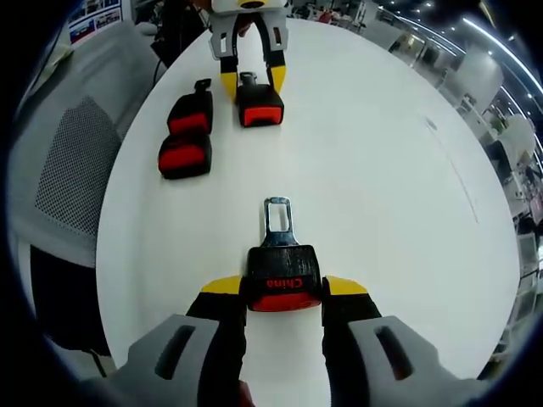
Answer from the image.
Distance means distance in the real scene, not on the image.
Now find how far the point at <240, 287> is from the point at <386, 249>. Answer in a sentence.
The distance is about 148 millimetres.
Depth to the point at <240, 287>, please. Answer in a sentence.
Its depth is about 93 millimetres.
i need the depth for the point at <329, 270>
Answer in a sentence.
I'd estimate 143 millimetres.
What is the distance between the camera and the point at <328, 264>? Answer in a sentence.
The point at <328, 264> sits about 145 millimetres away.
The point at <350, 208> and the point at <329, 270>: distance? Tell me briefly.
Around 68 millimetres.
